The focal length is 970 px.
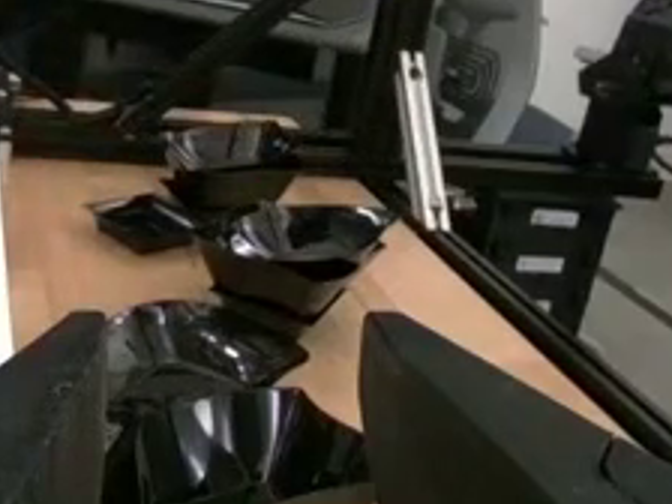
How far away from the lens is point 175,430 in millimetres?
333

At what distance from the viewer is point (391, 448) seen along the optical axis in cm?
9.8

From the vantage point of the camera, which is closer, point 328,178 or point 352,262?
point 352,262

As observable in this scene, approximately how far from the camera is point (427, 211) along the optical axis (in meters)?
0.758

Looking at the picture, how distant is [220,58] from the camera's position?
0.771 m

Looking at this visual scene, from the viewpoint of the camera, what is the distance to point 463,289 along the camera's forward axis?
2.234ft

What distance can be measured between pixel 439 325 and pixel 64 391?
1.777 feet

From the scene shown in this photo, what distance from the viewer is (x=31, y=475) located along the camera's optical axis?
0.066 metres

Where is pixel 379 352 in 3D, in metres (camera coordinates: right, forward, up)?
(0.004, 0.101, -0.010)

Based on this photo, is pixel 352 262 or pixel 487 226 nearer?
pixel 352 262

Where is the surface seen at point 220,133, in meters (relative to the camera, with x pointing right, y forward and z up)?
(-0.082, 0.684, 0.084)

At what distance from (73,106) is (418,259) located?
31.1 cm

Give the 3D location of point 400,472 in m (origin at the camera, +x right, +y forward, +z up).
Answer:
(0.006, 0.096, -0.021)

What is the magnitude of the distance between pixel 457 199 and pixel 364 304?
282 millimetres

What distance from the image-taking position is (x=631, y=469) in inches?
2.95

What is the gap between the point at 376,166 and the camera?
0.844 m

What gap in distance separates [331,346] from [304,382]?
0.047 meters

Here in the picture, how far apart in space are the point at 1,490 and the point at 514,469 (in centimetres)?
3.7

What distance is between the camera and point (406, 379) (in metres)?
0.094

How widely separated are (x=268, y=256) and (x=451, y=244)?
239 millimetres
